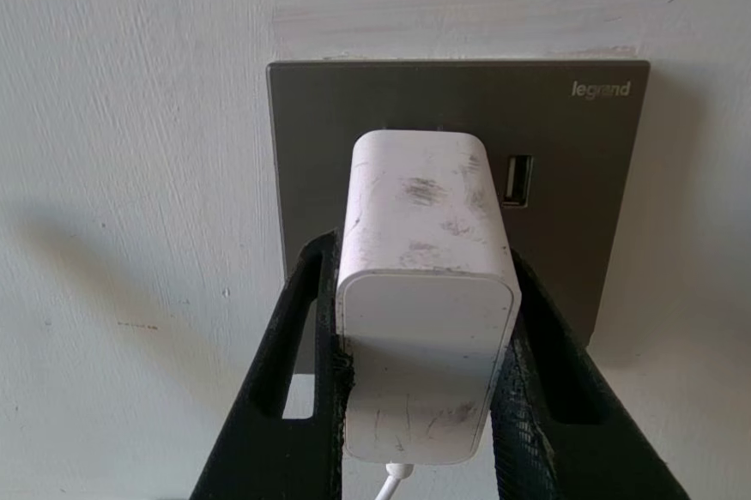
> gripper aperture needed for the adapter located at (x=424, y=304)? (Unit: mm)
29mm
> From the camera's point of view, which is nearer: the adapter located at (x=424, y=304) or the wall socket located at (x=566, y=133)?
the adapter
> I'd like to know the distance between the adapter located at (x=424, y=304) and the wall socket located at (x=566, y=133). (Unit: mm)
64mm
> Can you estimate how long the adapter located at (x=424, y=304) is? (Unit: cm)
6.9cm
